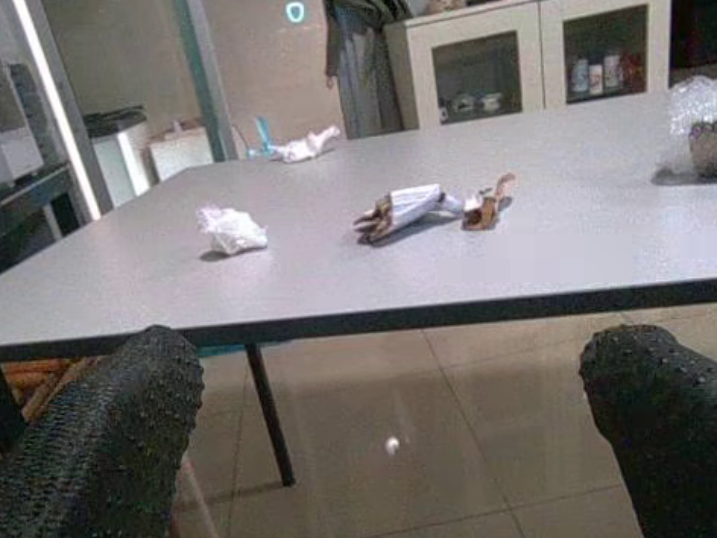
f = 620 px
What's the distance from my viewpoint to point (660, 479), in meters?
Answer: 0.081m
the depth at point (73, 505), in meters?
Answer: 0.061m
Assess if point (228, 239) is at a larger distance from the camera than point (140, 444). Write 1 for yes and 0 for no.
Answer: 1
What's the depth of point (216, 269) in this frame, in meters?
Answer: 0.581m
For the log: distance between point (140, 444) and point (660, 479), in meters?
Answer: 0.068m
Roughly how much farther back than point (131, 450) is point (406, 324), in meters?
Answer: 0.362m
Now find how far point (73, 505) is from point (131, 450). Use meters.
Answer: 0.013m
